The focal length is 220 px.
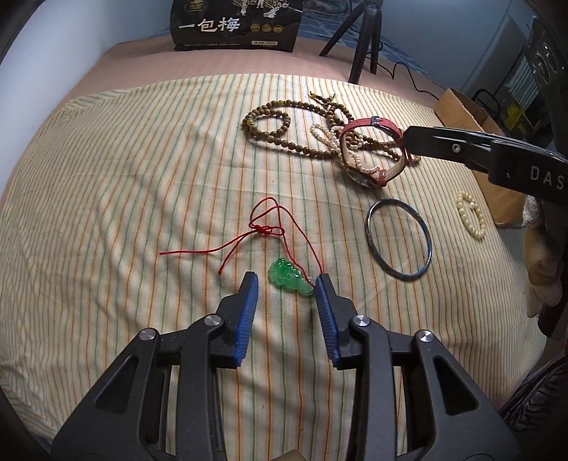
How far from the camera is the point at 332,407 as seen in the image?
100 millimetres

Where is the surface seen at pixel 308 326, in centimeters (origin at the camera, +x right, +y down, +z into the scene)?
(1.5, 6.3, 12.3)

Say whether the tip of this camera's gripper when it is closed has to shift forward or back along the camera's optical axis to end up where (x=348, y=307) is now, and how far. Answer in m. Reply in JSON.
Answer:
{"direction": "back", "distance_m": 0.046}

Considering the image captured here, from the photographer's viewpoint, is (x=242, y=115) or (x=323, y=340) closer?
(x=323, y=340)

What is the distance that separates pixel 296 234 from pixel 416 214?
0.378 feet

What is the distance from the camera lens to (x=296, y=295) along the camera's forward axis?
0.430 feet

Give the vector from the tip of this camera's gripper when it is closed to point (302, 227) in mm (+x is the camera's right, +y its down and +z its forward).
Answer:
(13, -32, 21)

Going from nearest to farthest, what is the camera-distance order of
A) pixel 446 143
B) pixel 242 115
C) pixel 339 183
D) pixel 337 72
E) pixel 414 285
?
pixel 446 143 → pixel 414 285 → pixel 339 183 → pixel 242 115 → pixel 337 72

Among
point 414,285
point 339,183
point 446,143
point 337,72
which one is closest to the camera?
point 446,143

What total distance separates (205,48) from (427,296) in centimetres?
48.6

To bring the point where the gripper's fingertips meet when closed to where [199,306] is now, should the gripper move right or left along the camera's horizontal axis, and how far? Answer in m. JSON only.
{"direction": "left", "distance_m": 0.051}

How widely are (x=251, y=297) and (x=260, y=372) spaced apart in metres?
0.05

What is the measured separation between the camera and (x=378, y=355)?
0.06 meters

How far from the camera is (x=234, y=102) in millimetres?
207

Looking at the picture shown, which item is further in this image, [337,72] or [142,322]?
[337,72]

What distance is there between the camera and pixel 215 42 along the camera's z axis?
28.3 cm

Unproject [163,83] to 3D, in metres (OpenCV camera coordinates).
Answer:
(-0.158, -0.184, 0.211)

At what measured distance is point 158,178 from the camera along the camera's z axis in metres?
0.15

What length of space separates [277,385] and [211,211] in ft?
0.40

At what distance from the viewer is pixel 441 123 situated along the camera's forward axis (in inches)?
11.58

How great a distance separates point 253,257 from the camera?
0.14 meters

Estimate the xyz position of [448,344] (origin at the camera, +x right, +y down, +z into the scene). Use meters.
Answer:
(0.137, 0.101, 0.124)

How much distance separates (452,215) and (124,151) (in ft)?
1.11

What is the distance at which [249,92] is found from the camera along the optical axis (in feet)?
0.72

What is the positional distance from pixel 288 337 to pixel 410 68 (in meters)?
0.81

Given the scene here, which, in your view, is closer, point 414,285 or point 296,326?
point 296,326

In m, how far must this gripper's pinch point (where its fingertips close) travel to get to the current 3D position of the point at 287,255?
0.02
